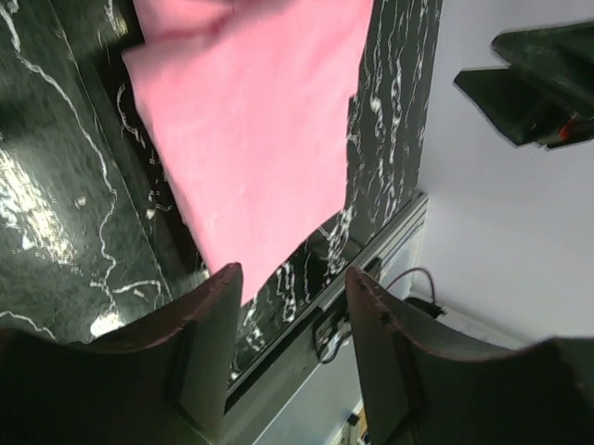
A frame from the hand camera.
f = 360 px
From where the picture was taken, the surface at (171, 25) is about 20.3 centimeters away.
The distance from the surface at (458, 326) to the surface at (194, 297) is 89.8 centimeters.
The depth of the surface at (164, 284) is 29.6 centimeters.
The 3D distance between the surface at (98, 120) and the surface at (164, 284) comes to 13.9 centimeters.
